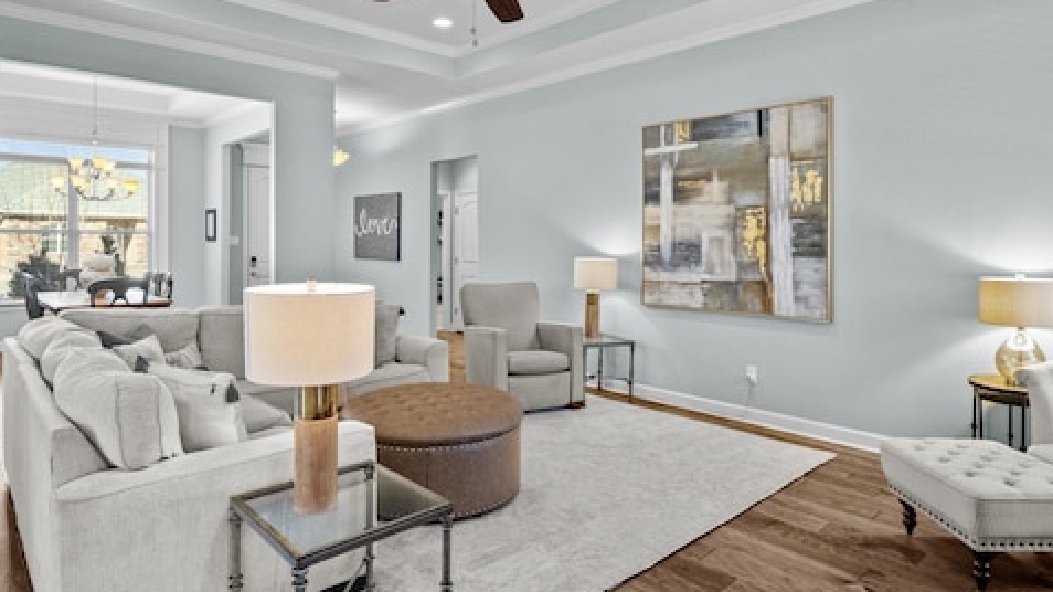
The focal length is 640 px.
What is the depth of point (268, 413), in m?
2.965
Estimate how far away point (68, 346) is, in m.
2.414
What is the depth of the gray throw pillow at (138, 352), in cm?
303.9
